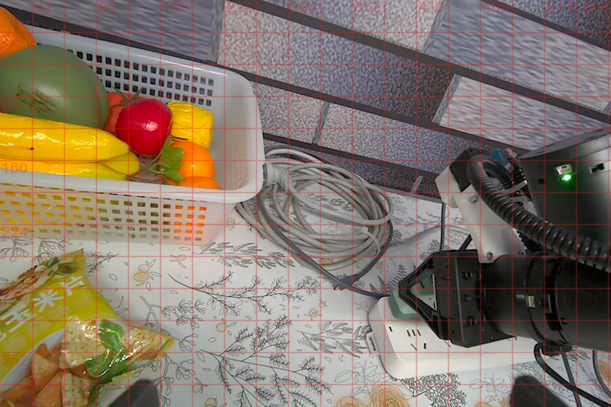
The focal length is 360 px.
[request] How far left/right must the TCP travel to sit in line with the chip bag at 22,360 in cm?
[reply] 20.3cm left
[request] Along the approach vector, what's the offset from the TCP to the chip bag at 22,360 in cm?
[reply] 10.2cm
